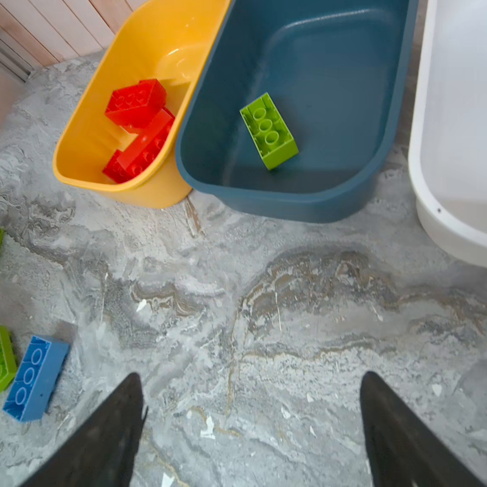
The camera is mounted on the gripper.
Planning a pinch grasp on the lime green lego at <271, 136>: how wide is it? 32 mm.
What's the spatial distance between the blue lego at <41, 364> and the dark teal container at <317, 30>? 427 mm.
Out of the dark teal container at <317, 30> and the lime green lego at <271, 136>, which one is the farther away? The dark teal container.
